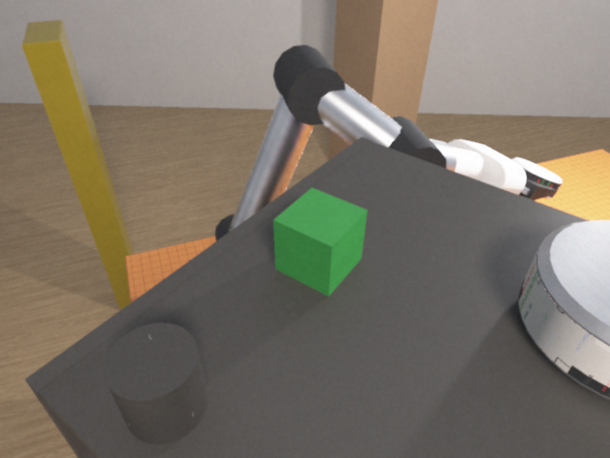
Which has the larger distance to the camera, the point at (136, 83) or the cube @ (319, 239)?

The point at (136, 83).

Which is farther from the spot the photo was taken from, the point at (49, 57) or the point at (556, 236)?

The point at (49, 57).

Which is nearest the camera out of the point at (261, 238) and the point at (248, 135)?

The point at (261, 238).

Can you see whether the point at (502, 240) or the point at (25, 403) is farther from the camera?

The point at (25, 403).

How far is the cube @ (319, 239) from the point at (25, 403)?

Around 1.709 m.

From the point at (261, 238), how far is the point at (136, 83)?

Around 3.217 m.

